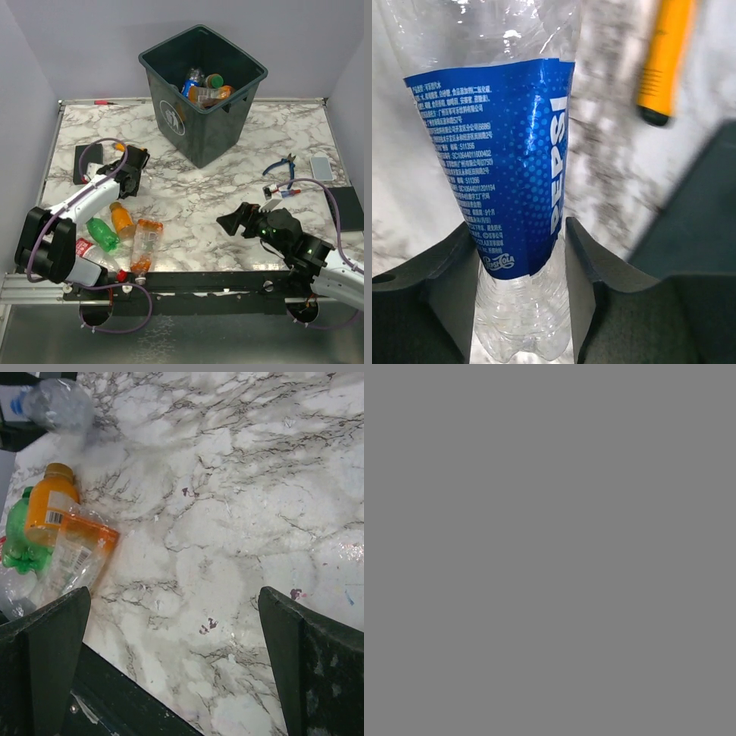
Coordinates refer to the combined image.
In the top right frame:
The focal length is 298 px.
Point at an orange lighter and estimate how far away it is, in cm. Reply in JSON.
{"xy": [664, 61], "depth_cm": 22.5}
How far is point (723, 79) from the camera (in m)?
0.30
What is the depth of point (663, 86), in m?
0.23
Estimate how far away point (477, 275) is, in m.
0.13
